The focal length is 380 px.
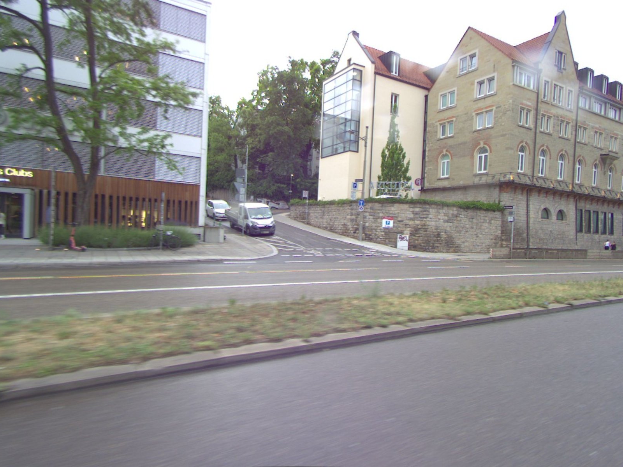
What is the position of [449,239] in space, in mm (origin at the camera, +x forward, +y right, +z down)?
(30761, 10901, 500)

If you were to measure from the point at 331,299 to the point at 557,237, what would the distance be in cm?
3881

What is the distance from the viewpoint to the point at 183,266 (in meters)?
13.9

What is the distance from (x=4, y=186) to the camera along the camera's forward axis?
67.4 ft

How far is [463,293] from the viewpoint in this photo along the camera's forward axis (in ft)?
28.6

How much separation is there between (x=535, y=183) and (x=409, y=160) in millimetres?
12255

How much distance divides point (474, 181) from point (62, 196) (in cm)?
3302

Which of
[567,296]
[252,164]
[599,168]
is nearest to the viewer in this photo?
[567,296]

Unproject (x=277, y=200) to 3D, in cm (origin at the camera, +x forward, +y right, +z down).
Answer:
(5274, -474, -434)

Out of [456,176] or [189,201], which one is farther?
[456,176]

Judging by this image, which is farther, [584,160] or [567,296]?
[584,160]

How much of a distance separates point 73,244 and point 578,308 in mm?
18810

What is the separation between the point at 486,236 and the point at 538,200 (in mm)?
7781

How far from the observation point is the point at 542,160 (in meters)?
37.4

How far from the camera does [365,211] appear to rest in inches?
1197

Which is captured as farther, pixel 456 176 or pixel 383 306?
pixel 456 176

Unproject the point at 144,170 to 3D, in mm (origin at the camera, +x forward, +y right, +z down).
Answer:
(25975, -11515, -4167)

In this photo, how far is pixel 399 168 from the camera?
34.9 m

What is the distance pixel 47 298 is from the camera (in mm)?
7172

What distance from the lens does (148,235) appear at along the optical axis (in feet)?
64.5

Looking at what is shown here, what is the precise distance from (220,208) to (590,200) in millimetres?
38695

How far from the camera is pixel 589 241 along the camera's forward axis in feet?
136

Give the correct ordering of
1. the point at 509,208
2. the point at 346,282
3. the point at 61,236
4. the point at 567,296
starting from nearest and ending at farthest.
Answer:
the point at 567,296 → the point at 346,282 → the point at 61,236 → the point at 509,208
